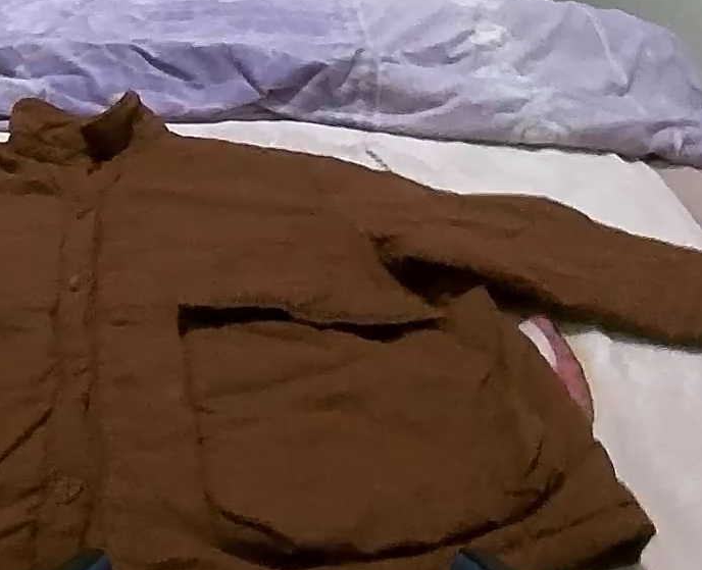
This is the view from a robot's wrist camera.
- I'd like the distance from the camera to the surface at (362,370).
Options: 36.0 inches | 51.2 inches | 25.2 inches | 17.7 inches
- 17.7 inches
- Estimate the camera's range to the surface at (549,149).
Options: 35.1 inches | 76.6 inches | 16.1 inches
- 35.1 inches
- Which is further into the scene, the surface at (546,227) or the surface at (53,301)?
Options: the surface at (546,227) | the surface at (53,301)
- the surface at (546,227)
